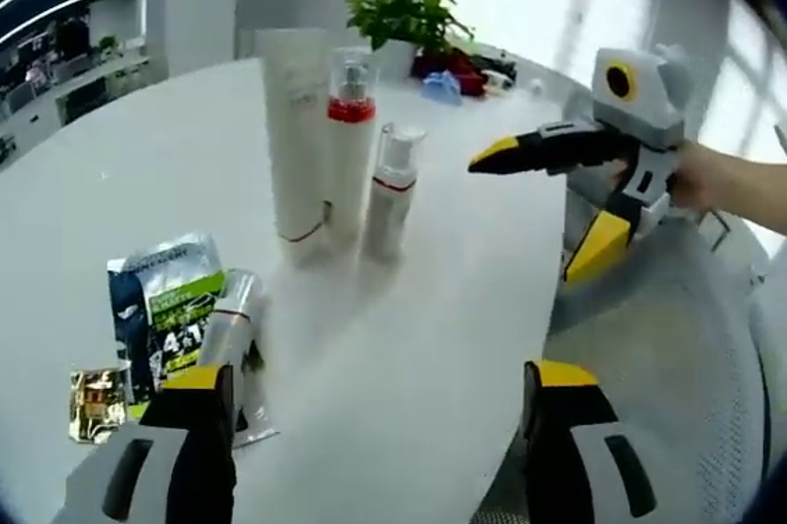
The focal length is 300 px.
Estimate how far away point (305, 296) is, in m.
0.233
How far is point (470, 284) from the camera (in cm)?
26.4
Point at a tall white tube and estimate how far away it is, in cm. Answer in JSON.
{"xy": [293, 53], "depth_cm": 13.6}
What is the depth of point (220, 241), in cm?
25.9
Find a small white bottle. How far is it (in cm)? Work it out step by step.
Location: (394, 174)
Opposite edges: (371, 188), (411, 196)
Apparent span = √((411 - 371)² + (196 - 188)²) = 41 px
Actual span ≈ 3.1 cm
Depth = focal length × actual span / apparent span = 300 × 3.1 / 41 = 22.7 cm
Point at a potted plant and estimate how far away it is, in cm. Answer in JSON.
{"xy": [404, 18], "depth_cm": 66.6}
